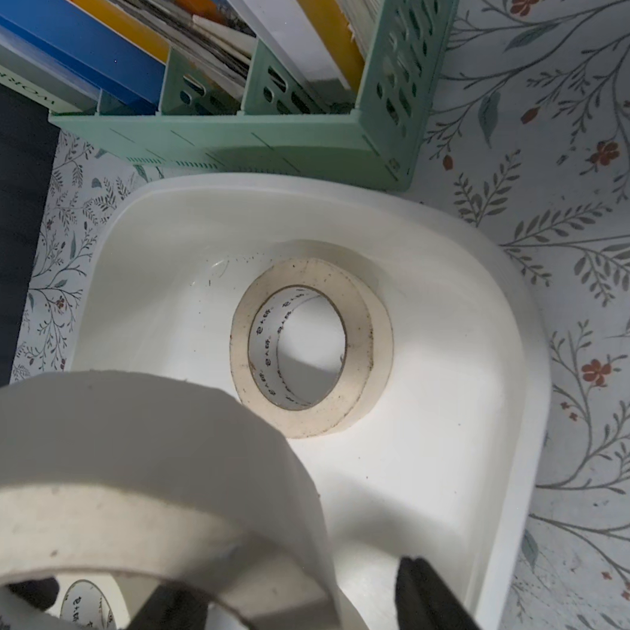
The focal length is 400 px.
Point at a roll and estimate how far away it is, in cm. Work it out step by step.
Location: (297, 280)
Edge pixels: (241, 297), (377, 399)
Apparent size = √((377 - 241)² + (399 - 297)²) = 170 px
Real size ≈ 12.3 cm
Depth = focal length · real size / apparent size = 400 · 12.3 / 170 = 28.9 cm
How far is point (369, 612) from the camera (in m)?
0.28
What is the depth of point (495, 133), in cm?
25.8
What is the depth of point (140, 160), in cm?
42.1
